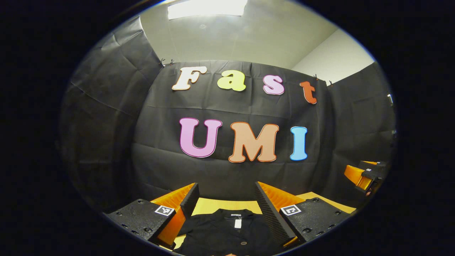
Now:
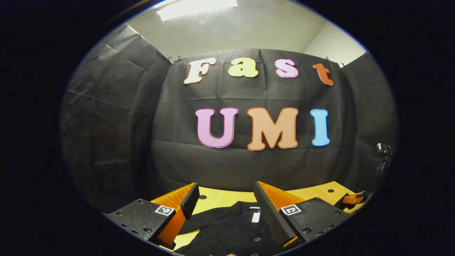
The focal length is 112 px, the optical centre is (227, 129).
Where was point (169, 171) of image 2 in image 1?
[149, 176]
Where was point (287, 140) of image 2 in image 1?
[266, 155]
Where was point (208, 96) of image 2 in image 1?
[194, 106]
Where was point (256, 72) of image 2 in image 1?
[244, 87]
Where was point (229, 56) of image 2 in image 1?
[220, 67]
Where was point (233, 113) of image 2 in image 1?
[216, 126]
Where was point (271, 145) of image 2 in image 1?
[251, 158]
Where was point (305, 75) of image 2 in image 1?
[290, 93]
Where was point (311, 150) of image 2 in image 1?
[288, 164]
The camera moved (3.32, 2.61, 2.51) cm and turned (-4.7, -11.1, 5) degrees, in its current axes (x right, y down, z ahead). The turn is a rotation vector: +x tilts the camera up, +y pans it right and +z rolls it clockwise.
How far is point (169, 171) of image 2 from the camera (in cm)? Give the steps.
Match in image 1: (149, 176)
Lens distortion: too large to triangulate
Estimated depth ≈ 76.7 cm
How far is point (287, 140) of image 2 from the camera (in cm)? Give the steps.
Match in image 1: (266, 155)
Lens distortion: too large to triangulate
Estimated depth ≈ 64.5 cm
